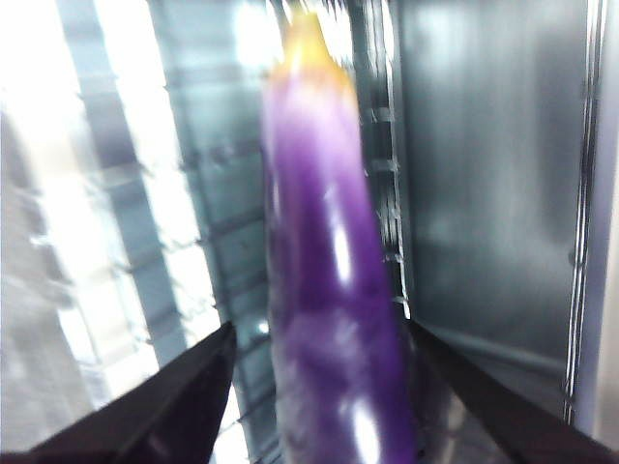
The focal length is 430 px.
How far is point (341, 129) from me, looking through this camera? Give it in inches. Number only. 4.5
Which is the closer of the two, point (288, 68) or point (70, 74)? point (288, 68)
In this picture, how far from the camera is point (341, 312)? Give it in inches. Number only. 4.5
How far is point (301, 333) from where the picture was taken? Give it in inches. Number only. 4.6
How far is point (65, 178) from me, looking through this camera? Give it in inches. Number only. 6.1
